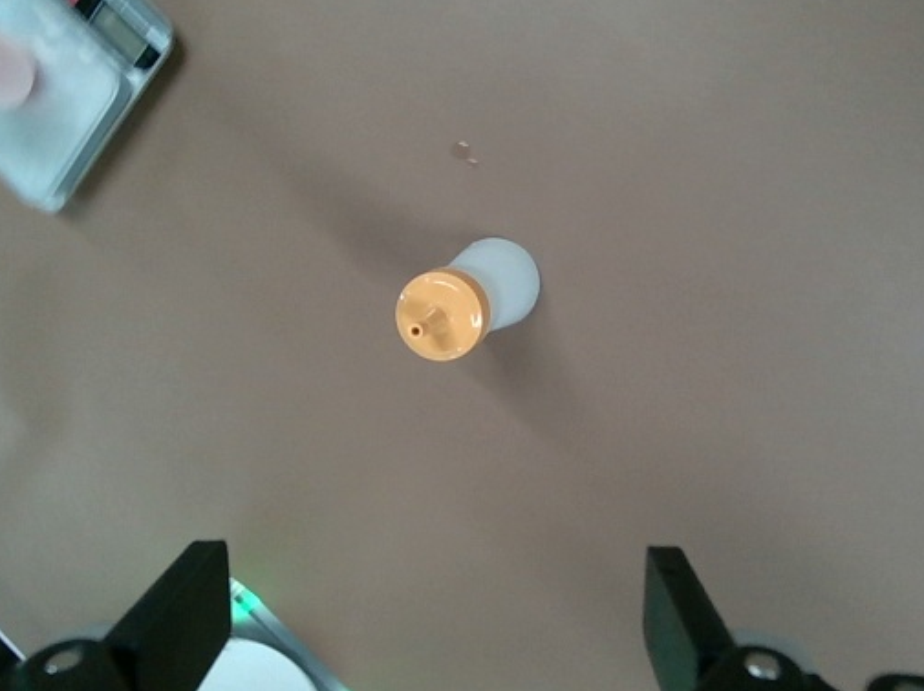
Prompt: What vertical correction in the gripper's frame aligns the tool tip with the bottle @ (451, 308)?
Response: up 2.9 cm

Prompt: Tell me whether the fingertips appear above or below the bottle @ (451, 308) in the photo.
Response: below

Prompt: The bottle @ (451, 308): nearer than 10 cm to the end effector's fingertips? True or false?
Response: false

